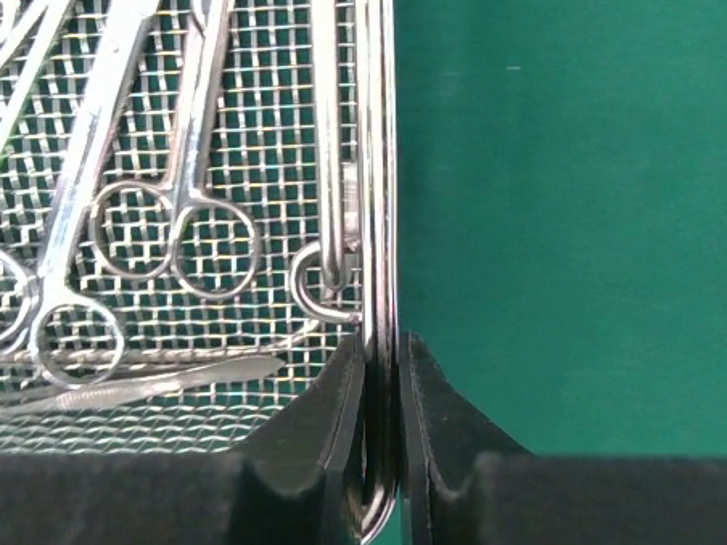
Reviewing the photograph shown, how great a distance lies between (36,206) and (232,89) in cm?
6.2

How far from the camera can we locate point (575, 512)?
32 millimetres

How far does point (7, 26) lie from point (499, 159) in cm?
13.0

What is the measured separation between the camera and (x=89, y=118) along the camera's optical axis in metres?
0.163

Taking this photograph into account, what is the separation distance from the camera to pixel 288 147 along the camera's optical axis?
0.167m

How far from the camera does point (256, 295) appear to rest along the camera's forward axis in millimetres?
177

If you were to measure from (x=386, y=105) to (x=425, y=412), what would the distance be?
0.230 ft

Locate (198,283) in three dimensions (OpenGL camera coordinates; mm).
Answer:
(-45, -3, -177)

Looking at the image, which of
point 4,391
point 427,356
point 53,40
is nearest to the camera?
point 427,356

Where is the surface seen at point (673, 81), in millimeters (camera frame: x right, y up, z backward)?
(84, 52, -167)

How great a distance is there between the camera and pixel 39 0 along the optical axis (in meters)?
0.155

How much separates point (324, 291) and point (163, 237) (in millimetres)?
46

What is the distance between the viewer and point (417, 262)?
0.186 meters

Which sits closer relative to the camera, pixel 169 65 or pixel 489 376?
pixel 169 65

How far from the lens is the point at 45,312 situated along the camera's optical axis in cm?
17.6

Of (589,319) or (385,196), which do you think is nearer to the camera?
(385,196)

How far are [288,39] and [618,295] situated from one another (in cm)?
11.9

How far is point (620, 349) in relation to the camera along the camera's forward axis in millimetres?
192

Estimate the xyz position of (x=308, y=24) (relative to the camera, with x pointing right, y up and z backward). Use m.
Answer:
(-0.014, 0.062, -0.157)

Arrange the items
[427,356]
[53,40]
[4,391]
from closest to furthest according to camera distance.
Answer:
1. [427,356]
2. [53,40]
3. [4,391]

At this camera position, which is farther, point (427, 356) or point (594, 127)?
point (594, 127)

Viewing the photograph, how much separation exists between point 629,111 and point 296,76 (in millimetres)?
91

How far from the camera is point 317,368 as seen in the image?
0.597ft
